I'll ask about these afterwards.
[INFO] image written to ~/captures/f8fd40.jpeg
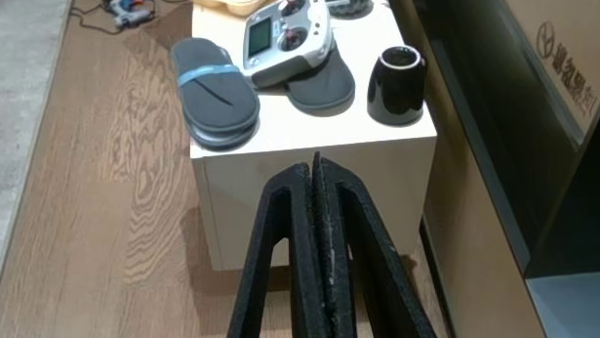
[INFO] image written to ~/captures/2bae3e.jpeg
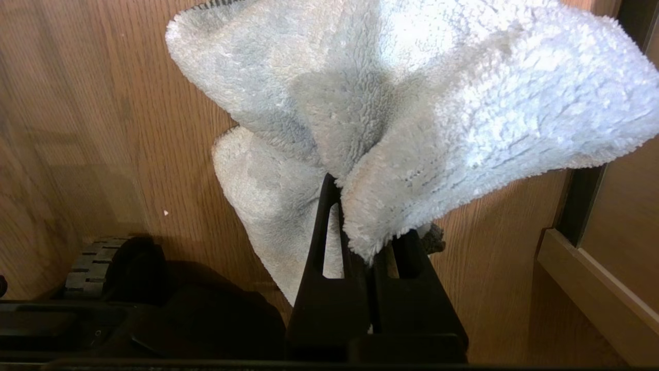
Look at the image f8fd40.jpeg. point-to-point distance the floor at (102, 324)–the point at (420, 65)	2.5 feet
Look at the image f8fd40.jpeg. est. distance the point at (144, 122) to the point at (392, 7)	2.2 feet
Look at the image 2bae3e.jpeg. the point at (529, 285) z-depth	1.9 feet
